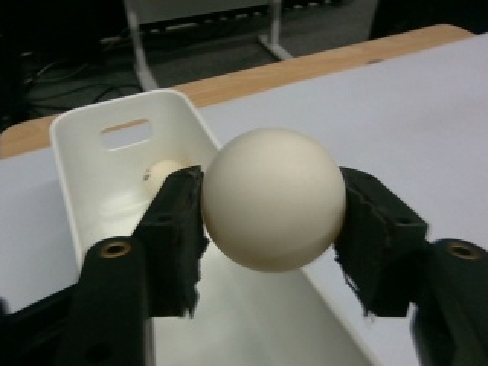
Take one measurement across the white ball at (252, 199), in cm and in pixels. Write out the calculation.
Physical size ≈ 4.0 cm
Edges: (202, 199), (345, 199)
Size in the image = 345 - 202 = 143 px
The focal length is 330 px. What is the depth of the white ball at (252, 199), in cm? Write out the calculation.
Distance from the camera = focal length × physical size / size in the image = 330 × 4.0 / 143 = 9.2 cm
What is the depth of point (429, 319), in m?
0.07
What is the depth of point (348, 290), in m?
0.25
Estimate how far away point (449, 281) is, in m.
0.06
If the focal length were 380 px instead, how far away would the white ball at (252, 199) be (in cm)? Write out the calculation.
Distance from the camera = focal length × physical size / size in the image = 380 × 4.0 / 143 = 10.6 cm
